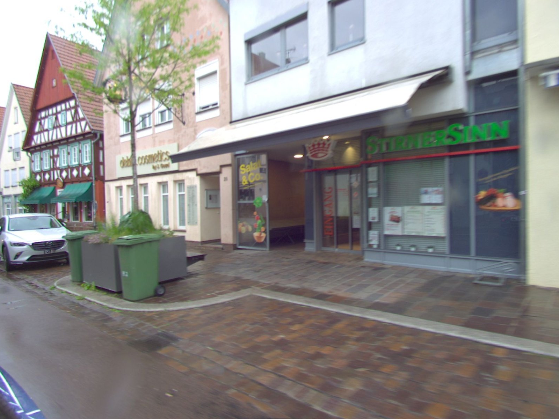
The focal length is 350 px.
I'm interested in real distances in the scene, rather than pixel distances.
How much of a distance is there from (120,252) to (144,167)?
9.37 meters

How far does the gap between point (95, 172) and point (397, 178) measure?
18.4m

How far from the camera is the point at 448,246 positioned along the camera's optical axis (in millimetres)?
7053

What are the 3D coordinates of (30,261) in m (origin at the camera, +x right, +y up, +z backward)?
(-6.73, -1.37, -9.48)

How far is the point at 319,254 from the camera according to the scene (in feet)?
30.1

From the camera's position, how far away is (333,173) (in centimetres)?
967

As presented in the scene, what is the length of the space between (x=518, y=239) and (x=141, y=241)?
644 cm

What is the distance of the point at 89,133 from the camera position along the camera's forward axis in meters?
20.3

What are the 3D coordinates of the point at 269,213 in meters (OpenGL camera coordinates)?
(-0.36, -0.14, -12.80)

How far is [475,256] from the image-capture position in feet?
21.3

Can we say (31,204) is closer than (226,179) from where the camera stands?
No

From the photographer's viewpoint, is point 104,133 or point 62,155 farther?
point 62,155

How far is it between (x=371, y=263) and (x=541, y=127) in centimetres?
389

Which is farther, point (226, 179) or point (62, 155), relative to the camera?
point (62, 155)

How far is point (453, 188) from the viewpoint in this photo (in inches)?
265

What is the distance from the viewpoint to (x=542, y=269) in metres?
5.53

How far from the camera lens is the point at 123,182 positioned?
52.2ft

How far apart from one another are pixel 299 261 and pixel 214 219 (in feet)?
17.7

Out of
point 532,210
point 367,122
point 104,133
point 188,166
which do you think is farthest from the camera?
point 104,133

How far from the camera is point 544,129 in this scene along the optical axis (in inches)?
215

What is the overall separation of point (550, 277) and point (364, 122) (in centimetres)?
381

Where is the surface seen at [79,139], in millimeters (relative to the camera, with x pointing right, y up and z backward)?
(-12125, 4096, -21163)

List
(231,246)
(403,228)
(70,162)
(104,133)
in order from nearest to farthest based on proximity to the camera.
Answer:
(403,228) < (231,246) < (104,133) < (70,162)
